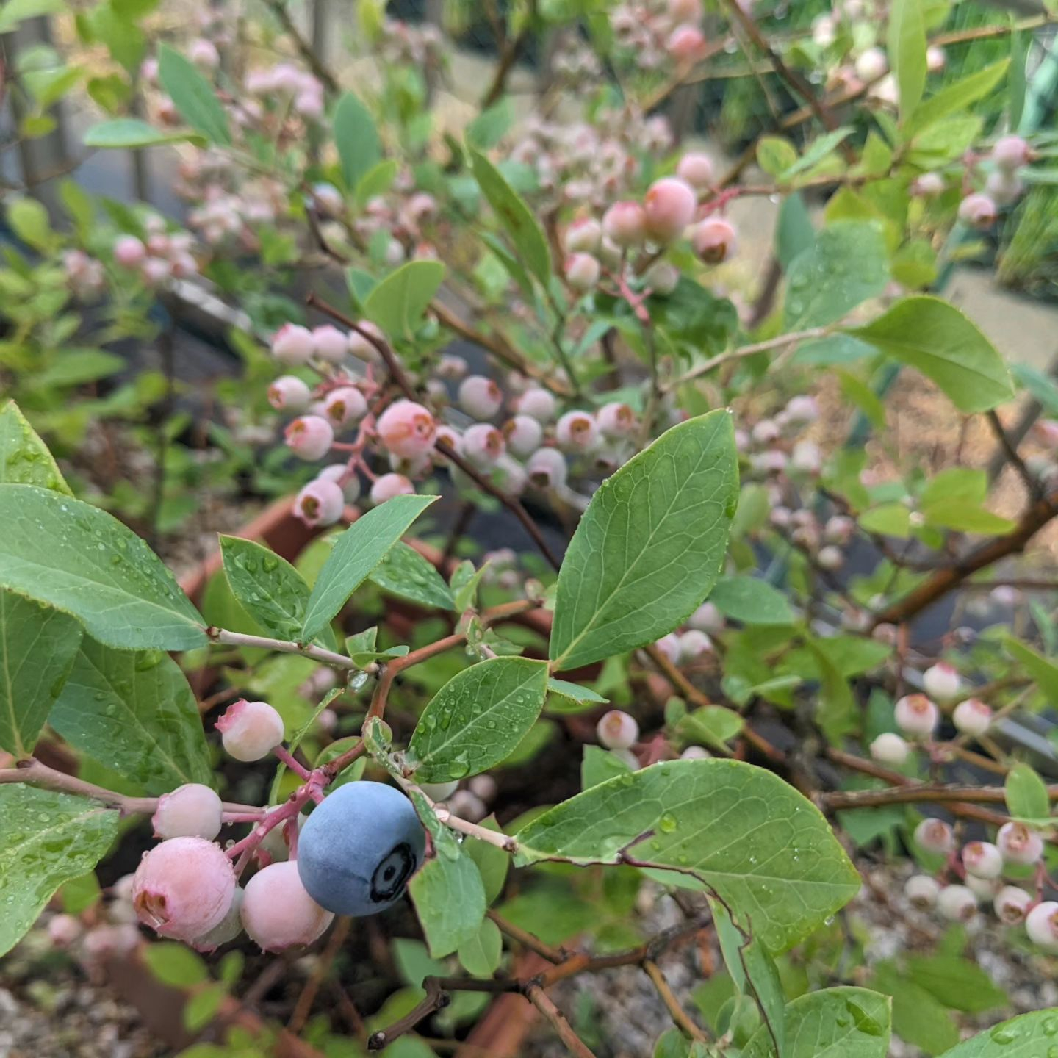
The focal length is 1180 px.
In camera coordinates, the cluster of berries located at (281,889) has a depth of 0.143 m.
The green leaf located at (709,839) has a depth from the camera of 0.142 m.
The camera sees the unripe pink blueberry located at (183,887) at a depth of 0.138 m.
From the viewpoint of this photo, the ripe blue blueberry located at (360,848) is 0.134 m away.
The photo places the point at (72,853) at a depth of 0.144 m.
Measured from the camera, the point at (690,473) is 0.148 m away.
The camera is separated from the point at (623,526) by 0.153 m.
